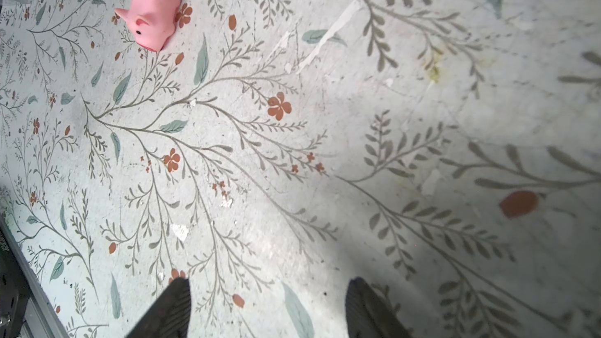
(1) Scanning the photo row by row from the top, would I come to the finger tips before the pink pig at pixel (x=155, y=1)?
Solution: No.
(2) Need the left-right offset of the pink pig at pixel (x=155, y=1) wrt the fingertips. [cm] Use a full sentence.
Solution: To line the gripper up with the pink pig at pixel (x=155, y=1), it needs to move 7.2 cm to the left.
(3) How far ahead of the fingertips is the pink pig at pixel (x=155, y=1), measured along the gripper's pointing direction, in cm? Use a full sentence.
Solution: Moving straight along its axis, the tool tip reaches the level of the pink pig at pixel (x=155, y=1) after 13.8 cm.
